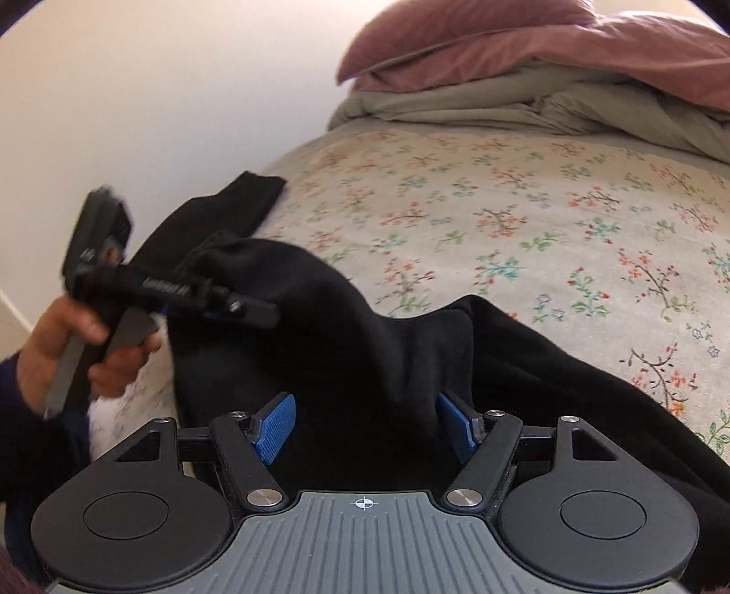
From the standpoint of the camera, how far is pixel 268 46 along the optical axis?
1062 millimetres

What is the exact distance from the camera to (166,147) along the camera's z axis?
3.414 ft

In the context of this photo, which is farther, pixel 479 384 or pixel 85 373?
pixel 85 373

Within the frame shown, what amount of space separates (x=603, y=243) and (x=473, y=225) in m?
0.127

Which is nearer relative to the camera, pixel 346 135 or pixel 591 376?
pixel 591 376

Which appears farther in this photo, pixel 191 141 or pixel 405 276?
pixel 191 141

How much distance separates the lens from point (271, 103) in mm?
1211

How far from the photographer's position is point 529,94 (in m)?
0.413

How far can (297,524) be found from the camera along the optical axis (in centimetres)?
5.0

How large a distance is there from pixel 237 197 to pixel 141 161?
86.4cm

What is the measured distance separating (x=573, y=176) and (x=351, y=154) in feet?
1.365

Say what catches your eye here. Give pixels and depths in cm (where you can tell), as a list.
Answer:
- pants [365,347]
- wall [160,92]: 91.6 cm

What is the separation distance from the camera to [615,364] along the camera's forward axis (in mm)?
158

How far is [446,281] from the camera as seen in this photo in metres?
0.268

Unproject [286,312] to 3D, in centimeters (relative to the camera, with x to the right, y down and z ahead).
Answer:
(-5.5, -0.3, 22.9)

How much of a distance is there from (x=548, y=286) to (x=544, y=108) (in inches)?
14.74

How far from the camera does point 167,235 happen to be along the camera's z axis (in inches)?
21.02

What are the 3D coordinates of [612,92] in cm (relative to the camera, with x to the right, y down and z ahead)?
(34.2, -31.0, 30.1)
